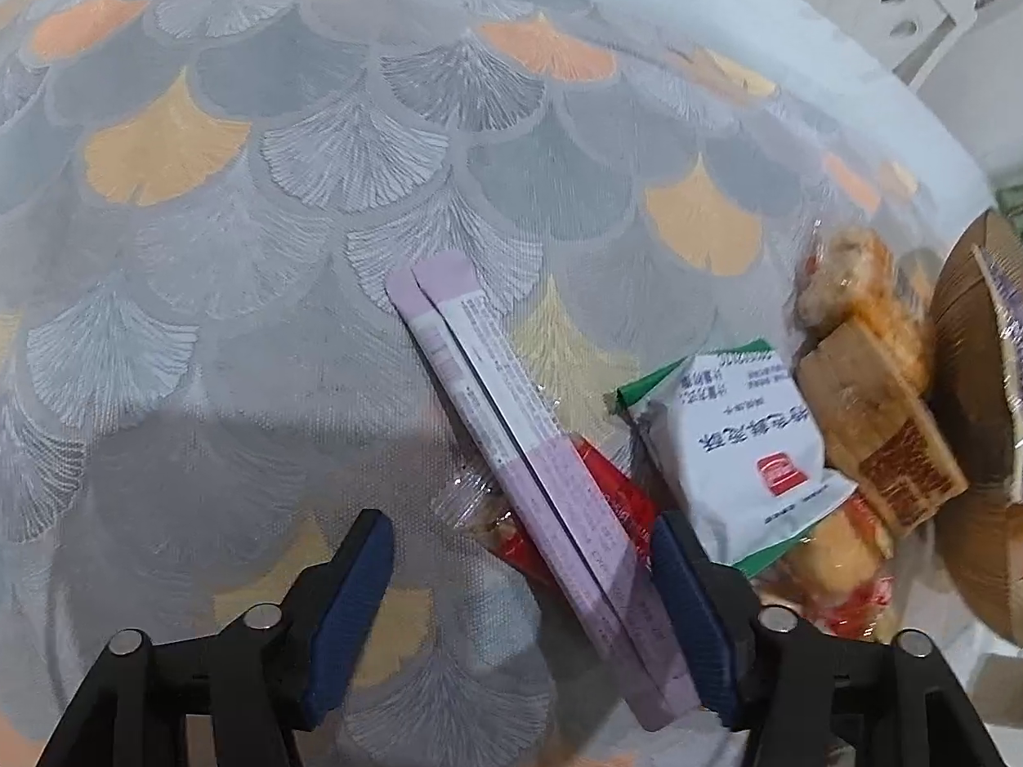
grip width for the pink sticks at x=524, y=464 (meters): 0.020
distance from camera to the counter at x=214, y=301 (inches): 4.4
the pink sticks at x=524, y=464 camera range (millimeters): 120
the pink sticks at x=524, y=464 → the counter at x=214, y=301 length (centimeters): 9.0
